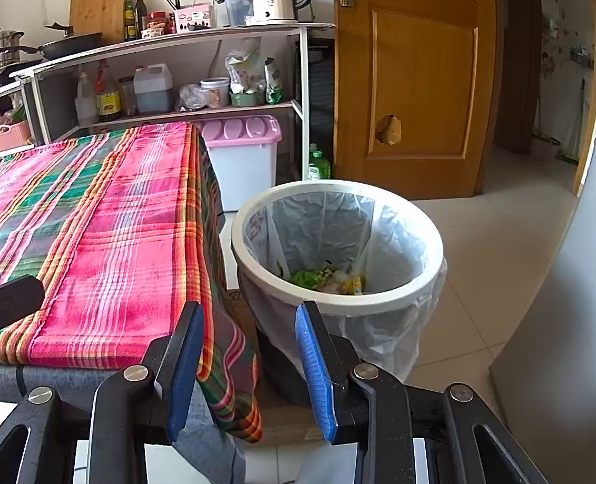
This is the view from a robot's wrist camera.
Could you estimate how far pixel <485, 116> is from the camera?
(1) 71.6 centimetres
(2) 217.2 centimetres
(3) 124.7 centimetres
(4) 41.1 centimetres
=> 3
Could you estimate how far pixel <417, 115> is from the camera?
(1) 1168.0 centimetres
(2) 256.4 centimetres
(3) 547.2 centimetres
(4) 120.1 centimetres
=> 4
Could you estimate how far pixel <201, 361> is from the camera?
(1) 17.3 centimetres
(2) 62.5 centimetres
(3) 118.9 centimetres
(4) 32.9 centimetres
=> 1
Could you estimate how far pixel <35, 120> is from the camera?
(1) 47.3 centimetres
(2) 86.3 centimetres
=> 2
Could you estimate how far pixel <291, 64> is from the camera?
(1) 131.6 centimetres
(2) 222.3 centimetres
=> 1
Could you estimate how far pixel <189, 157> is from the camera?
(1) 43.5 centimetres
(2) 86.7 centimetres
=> 1
